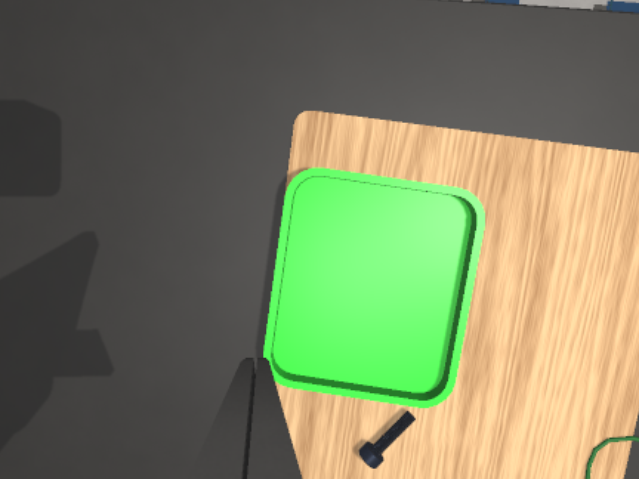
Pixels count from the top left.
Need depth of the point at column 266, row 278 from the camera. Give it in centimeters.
About 38.7 centimeters.
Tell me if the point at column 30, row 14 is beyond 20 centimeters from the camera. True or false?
true
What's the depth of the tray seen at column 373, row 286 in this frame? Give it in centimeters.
About 38.1 centimeters from the camera.
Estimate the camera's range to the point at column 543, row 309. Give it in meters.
The camera is 0.383 meters from the point at column 543, row 309.
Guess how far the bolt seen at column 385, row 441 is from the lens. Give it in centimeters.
It's about 38.1 centimeters away.
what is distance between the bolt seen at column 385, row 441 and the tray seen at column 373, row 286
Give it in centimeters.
I'd say 12.2 centimeters.
